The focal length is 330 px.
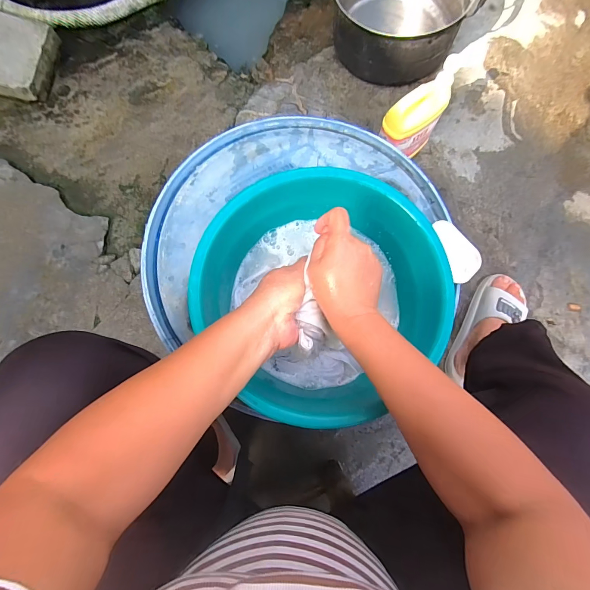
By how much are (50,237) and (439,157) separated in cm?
95.3

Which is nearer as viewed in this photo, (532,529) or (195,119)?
(532,529)

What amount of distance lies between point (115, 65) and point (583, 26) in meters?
1.204

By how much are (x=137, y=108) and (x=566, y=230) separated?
1105 millimetres

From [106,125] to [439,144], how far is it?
83.2 cm

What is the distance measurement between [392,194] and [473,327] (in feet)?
1.443

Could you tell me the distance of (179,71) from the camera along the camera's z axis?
0.876m

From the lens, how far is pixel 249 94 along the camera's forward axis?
886 mm

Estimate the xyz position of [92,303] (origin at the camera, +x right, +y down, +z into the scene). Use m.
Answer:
(-0.460, 0.019, 0.757)

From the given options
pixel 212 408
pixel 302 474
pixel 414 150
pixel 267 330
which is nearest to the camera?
pixel 212 408

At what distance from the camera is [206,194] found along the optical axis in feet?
1.950

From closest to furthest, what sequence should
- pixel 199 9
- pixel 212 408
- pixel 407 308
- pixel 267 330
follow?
pixel 212 408, pixel 267 330, pixel 407 308, pixel 199 9

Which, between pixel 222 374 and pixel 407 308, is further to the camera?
pixel 407 308

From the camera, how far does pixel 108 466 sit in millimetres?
251

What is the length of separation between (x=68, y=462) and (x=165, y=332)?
12.79 inches

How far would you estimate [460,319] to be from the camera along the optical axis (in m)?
0.794

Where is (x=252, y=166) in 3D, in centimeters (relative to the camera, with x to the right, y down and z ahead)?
(-7.8, -23.6, 61.0)

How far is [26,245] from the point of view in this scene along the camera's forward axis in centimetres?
76.2

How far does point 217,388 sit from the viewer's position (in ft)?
1.027

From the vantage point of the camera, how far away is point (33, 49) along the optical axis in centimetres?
75.2

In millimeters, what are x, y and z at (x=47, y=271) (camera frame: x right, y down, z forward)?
(-567, -55, 763)

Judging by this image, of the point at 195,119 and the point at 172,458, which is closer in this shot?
the point at 172,458

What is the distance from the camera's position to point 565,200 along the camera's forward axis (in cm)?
81.1
